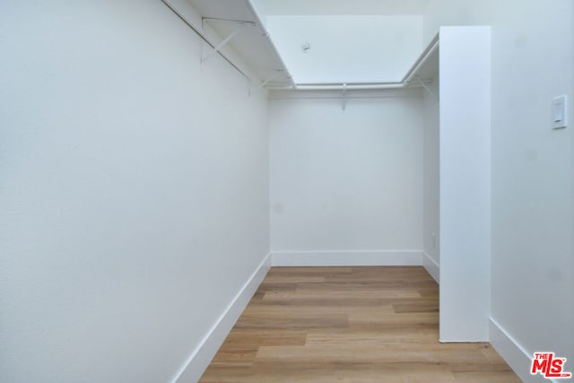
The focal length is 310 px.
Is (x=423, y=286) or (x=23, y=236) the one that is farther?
(x=423, y=286)

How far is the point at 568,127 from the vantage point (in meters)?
1.33

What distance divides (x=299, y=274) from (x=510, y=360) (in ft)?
6.72

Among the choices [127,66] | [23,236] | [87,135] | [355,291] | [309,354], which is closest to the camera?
[23,236]

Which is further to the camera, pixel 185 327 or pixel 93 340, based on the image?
pixel 185 327

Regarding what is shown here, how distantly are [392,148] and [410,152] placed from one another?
0.21m

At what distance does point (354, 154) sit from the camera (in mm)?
3633

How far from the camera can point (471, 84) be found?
1981mm

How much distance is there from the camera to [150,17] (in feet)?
4.22

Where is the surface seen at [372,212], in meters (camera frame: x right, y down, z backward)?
(1.01, 0.24, -3.64)

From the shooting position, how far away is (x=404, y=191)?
3.60 meters

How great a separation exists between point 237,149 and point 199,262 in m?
1.02

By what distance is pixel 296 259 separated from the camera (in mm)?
3721

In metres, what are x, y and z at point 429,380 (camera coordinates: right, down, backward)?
(0.77, 1.03, -1.68)

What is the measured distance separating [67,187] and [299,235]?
300cm

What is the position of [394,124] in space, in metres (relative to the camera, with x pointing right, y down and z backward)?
(1.24, -0.78, -3.58)

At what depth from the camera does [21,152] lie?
2.41ft

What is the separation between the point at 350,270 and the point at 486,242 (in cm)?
173

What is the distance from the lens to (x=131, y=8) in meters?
1.16

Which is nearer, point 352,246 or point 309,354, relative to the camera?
point 309,354

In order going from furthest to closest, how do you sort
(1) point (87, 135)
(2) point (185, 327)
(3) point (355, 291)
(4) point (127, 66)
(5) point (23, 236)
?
1. (3) point (355, 291)
2. (2) point (185, 327)
3. (4) point (127, 66)
4. (1) point (87, 135)
5. (5) point (23, 236)

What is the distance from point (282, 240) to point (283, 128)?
4.40 feet

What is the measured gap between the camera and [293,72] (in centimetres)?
363
